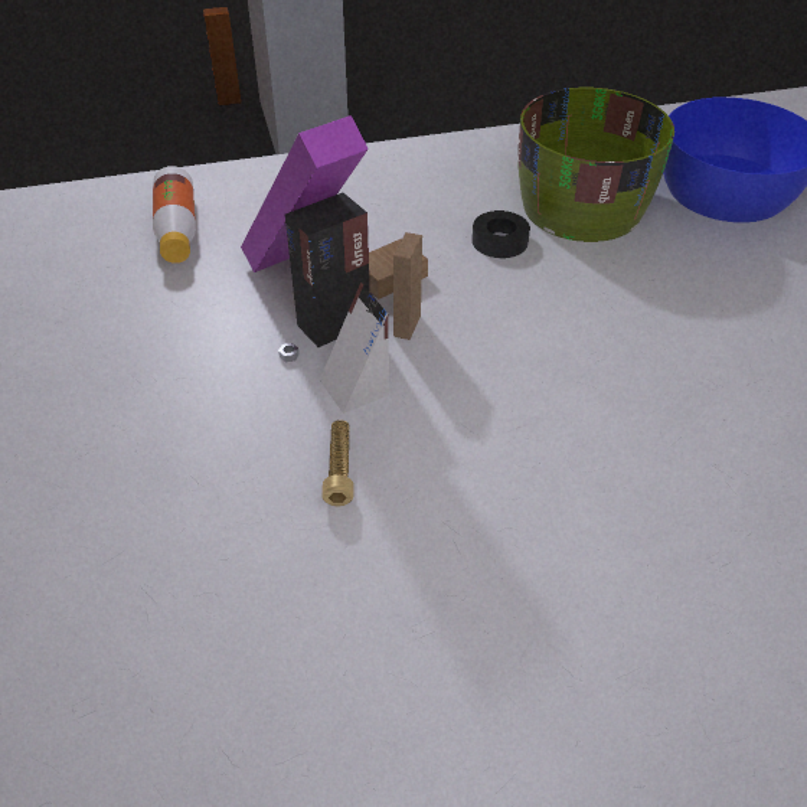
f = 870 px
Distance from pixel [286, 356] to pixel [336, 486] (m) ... 0.176
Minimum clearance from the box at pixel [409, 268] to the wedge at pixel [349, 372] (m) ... 0.045
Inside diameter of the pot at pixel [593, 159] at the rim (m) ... 0.154
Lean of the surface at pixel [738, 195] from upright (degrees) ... 8
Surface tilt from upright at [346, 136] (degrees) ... 52
